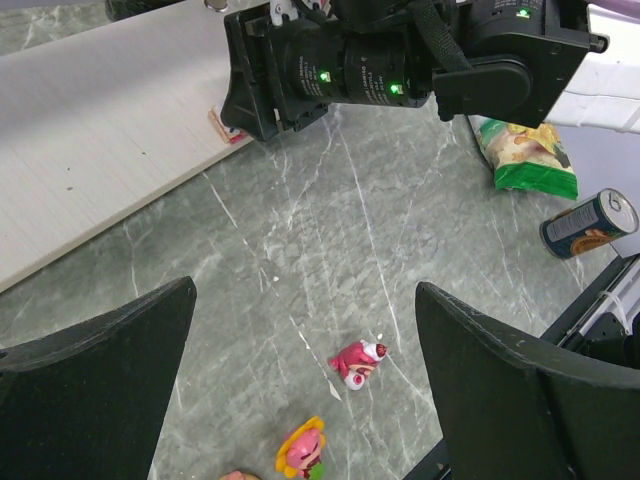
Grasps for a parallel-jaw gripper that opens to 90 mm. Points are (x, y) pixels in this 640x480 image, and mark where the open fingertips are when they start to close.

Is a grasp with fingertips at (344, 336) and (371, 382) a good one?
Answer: Yes

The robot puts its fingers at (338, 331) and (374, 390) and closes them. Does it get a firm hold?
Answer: Yes

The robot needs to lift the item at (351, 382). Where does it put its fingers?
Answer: [[326, 372], [390, 348]]

